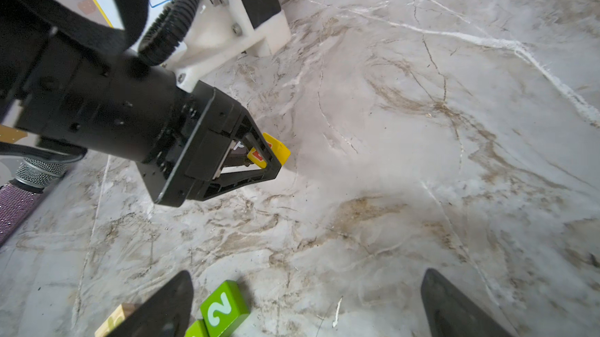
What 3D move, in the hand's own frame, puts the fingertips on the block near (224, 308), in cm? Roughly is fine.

7 centimeters to the left, 10 centimeters down and 5 centimeters forward

